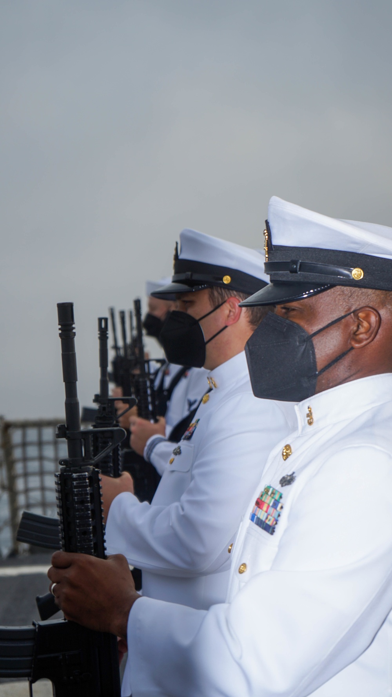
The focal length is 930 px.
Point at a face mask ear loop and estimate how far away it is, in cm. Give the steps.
Position in the image: (332, 323)
Edge pixels: (306, 339), (359, 308)
Span in pixels = √((359 - 306)² + (339 - 308)²) = 61 px
Actual span ≈ 9.7 cm
Distance from the camera = focal length · actual span / span in pixels = 930 · 9.7 / 61 = 147.9 cm
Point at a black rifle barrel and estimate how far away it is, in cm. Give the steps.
Position in the image: (69, 375)
Edge pixels: (64, 303), (75, 459)
Span in pixels = √((75 - 64)² + (459 - 303)²) = 156 px
Actual span ≈ 27.7 cm
Distance from the camera = focal length · actual span / span in pixels = 930 · 27.7 / 156 = 165.1 cm
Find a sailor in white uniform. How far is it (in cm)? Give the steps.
Position in the image: (208, 436)
Edge pixels: (177, 601), (233, 244)
Span in pixels = √((233 - 177)² + (601 - 244)²) = 361 px
Actual span ≈ 75.3 cm
Distance from the camera = focal length · actual span / span in pixels = 930 · 75.3 / 361 = 194.0 cm
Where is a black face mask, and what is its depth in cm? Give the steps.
Position in the image: (284, 359)
Edge pixels: (267, 398), (298, 324)
Span in pixels = √((298 - 267)² + (398 - 324)²) = 80 px
Actual span ≈ 13.1 cm
Distance from the camera = focal length · actual span / span in pixels = 930 · 13.1 / 80 = 152.3 cm
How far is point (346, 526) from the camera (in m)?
1.259
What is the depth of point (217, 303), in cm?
219.9
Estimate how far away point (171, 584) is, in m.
1.940
